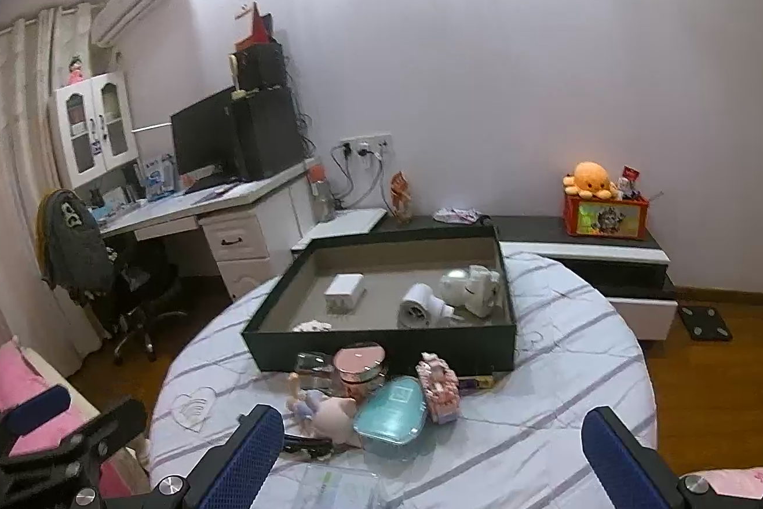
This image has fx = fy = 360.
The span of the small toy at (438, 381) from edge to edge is 2.8 centimeters.
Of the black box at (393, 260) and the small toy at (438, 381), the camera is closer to the small toy.
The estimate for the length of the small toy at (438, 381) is 5.8 centimeters.
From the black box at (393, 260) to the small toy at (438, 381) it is 29.3 centimeters.
